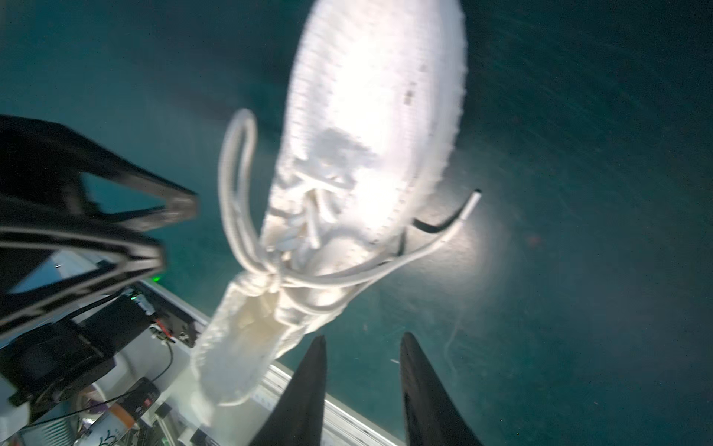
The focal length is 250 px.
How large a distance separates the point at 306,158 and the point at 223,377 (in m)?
0.124

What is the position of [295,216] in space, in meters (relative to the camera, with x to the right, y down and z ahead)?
(-0.033, 0.005, 0.131)

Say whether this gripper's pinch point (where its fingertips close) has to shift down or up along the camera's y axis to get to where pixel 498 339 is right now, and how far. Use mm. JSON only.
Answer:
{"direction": "down", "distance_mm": 40}

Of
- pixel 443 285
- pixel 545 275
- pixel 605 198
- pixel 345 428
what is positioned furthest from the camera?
pixel 345 428

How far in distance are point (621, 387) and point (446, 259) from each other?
0.132m

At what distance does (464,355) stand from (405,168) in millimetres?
162

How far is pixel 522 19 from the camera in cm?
10.4

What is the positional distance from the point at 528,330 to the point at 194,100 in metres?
0.284

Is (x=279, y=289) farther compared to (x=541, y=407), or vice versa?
(x=541, y=407)

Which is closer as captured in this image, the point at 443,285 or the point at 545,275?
the point at 545,275

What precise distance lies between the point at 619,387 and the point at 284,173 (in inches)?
9.56

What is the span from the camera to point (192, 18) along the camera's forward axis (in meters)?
0.160

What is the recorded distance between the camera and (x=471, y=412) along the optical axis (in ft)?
0.734

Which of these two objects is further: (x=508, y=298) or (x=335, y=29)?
(x=508, y=298)

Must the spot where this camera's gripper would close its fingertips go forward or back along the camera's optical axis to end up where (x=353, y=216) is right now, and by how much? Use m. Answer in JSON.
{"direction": "forward", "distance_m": 0.045}

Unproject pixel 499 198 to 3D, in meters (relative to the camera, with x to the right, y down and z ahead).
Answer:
(0.077, -0.004, 0.138)

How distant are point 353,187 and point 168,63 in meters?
0.173

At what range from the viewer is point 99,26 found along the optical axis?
19.5 centimetres

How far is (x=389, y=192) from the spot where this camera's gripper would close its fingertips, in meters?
0.068

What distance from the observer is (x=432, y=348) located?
0.679ft

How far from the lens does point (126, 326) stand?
1.180 ft

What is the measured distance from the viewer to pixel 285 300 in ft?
0.442

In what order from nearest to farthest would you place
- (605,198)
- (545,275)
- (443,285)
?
(605,198) < (545,275) < (443,285)

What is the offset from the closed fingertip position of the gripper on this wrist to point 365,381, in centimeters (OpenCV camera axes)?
(0.8, 12.5, 17.2)

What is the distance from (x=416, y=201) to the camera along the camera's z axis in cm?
13.5

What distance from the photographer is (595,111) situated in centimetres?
10.8

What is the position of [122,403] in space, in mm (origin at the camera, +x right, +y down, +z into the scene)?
(-545, 428, 575)
